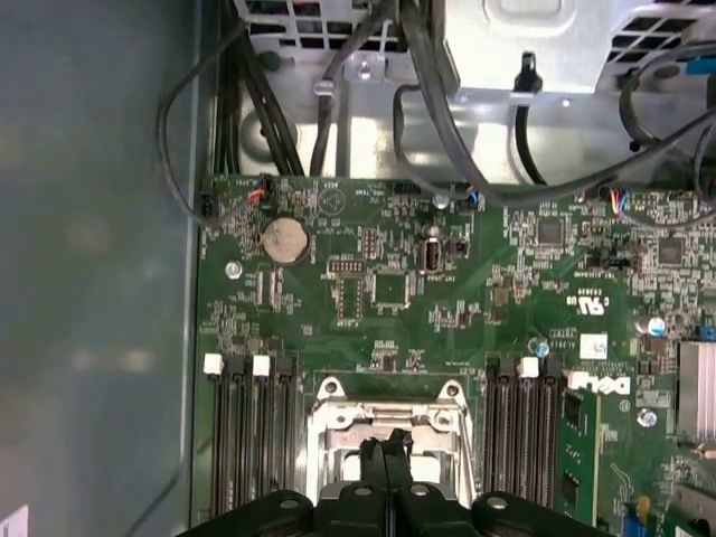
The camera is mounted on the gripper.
**How far back from the lens is pixel (x=371, y=246)? A rough figure will do. Don't use digits.**
Two hundred six millimetres.

**What depth would a depth sensor at the camera report for the motherboard at (x=380, y=294)? A rough figure will do. Don't use digits.**
Two hundred six millimetres.

**What's the depth of pixel (x=503, y=332) in this frame? A rough figure will do. Don't use digits.**
Two hundred seven millimetres.

**How far away does pixel (x=397, y=144) sit from the point where this was shot? A rough figure will do. Don't use digits.**
One hundred fifty-six millimetres.

**how far is it the motherboard at (x=380, y=294) to pixel (x=503, y=332)
A rough figure will do. Don't use digits.**
Sixty millimetres.

**Estimate depth: pixel (x=223, y=21). A rough figure will do. Don't use digits.**
Two hundred one millimetres.

**How much distance lies between pixel (x=512, y=352) and pixel (x=691, y=43), point to point? A rough figure will do. Don't use digits.**
One hundred fifty-seven millimetres.

**Depth reading at pixel (x=512, y=352)? A rough figure will do. Don't use digits.**
Two hundred seven millimetres.

